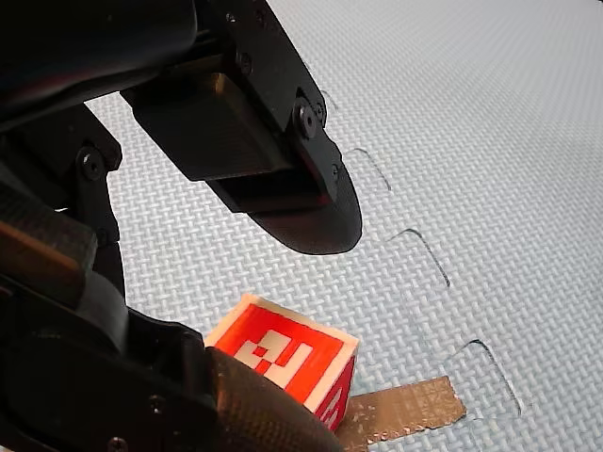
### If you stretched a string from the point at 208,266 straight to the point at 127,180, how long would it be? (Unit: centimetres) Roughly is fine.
6 centimetres.

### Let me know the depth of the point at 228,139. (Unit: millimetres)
114 millimetres.

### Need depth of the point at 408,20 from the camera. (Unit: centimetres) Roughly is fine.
42 centimetres.

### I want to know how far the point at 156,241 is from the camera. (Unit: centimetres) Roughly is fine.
23 centimetres.

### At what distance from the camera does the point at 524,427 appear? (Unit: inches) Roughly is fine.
7 inches.

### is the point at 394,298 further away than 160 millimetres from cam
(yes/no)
Yes.

